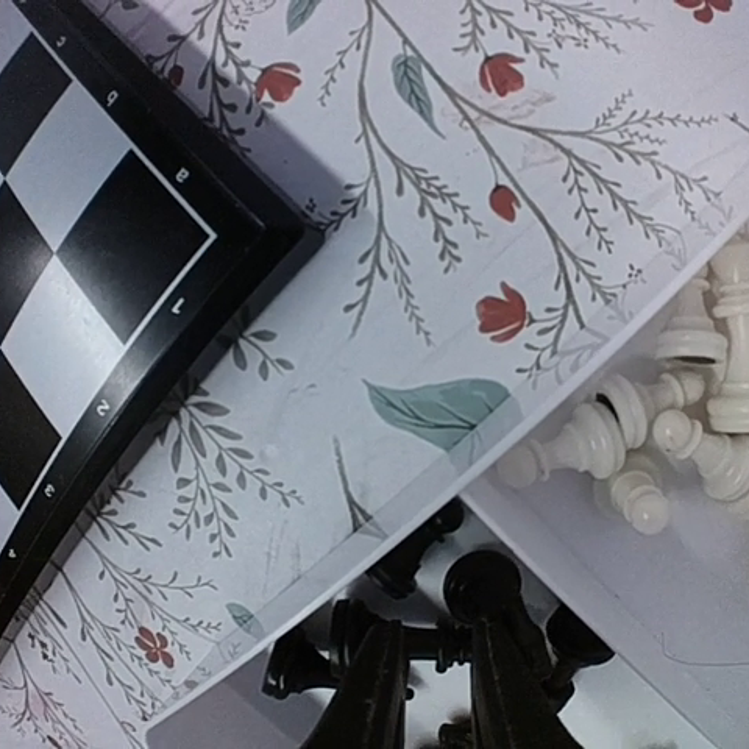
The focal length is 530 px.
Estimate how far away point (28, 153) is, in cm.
10.1
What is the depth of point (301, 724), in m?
0.125
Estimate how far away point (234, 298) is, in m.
0.102
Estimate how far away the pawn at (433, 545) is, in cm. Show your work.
Actual size ~ 2.3 cm
Edge pixels: (381, 589), (462, 521)
Size in pixels = sqrt((462 - 381)**2 + (589 - 521)**2) = 106 px
Depth = focal length * actual size / size in pixels = 530 * 2.3 / 106 = 11.5 cm
